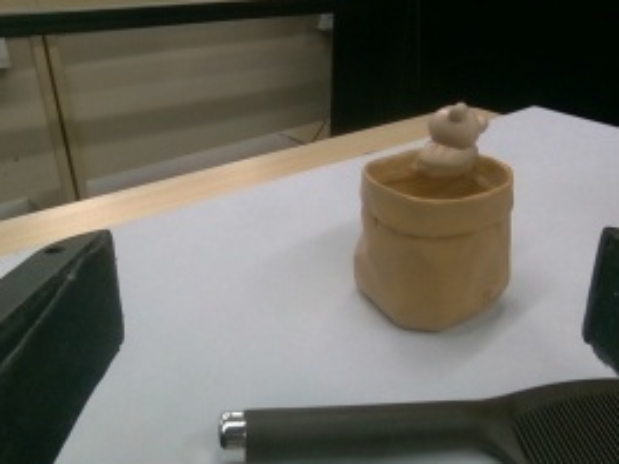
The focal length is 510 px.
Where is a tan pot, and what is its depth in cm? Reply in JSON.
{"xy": [432, 249], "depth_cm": 23.9}
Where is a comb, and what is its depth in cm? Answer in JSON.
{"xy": [587, 446], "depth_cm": 19.9}
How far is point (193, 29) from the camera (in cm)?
144.4
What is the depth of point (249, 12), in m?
1.16
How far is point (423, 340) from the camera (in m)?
0.26
